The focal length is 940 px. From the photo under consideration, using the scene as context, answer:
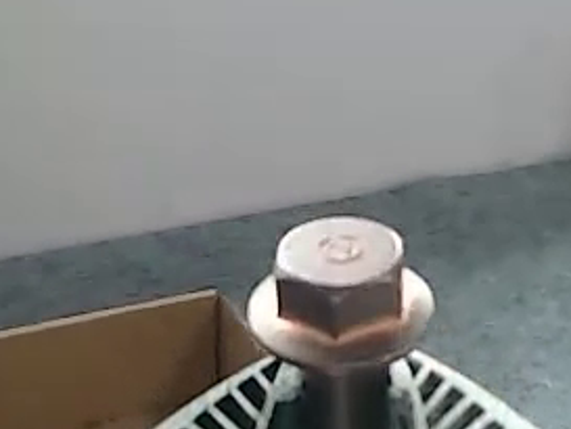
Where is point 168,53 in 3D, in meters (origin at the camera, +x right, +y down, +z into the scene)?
(-0.060, -0.084, 0.499)

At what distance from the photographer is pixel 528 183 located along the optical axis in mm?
608

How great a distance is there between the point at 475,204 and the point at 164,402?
0.258 metres

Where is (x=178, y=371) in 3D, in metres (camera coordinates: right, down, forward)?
(-0.044, 0.066, 0.401)

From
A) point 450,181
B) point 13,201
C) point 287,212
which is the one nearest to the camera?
point 13,201

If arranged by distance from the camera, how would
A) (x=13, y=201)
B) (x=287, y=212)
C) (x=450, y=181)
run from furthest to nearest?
(x=450, y=181), (x=287, y=212), (x=13, y=201)

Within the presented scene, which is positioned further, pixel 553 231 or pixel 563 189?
pixel 563 189

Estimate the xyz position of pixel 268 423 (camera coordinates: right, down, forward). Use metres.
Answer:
(-0.002, 0.025, 0.114)

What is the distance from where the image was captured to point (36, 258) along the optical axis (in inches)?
19.43

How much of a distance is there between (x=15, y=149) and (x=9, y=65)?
44 millimetres

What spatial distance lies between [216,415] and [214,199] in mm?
442

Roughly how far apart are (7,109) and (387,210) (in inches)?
8.61

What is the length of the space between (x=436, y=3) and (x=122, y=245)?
227 mm

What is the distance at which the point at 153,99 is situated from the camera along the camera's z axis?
50.9 centimetres

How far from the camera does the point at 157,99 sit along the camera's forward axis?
0.510 meters

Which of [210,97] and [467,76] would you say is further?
[467,76]

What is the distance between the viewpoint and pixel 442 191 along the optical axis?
590 mm

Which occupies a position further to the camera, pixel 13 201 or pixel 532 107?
pixel 532 107

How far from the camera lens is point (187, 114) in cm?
52.1

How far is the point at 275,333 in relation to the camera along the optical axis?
115 millimetres

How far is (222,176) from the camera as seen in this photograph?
0.548m

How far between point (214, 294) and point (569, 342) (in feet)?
0.591

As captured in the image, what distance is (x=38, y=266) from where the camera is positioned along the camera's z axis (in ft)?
1.593
